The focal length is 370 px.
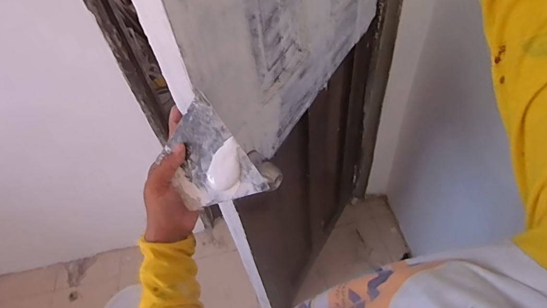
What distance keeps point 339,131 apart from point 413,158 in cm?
45.6

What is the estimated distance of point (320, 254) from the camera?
69.96 inches

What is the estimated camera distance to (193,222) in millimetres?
493

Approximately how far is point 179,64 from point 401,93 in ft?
3.746

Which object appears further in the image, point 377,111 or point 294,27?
point 377,111

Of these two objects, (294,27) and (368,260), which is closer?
(294,27)

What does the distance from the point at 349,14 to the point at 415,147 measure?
765mm

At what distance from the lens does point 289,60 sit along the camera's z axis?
692 mm

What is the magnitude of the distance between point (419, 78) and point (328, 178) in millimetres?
485

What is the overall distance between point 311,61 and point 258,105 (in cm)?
19.7

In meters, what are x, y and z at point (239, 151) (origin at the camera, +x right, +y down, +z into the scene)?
(-0.042, -0.003, 0.453)

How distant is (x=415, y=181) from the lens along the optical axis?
1.546m

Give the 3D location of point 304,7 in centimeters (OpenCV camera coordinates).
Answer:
(5.6, -26.3, 65.7)

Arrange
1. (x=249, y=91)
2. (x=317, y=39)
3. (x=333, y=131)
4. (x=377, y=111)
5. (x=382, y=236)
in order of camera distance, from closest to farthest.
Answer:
(x=249, y=91) < (x=317, y=39) < (x=333, y=131) < (x=377, y=111) < (x=382, y=236)

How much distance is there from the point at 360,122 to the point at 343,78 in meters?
0.441

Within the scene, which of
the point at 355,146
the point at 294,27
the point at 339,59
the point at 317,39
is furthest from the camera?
the point at 355,146

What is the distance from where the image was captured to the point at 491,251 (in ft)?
0.823

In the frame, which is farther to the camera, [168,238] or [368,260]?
[368,260]

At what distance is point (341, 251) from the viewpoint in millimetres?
1766

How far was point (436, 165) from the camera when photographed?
1.416 meters

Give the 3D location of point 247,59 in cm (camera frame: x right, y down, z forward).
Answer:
(-3.9, -13.9, 53.9)

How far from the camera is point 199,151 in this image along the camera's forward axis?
0.462 m

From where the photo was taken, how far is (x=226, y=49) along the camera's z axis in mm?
482
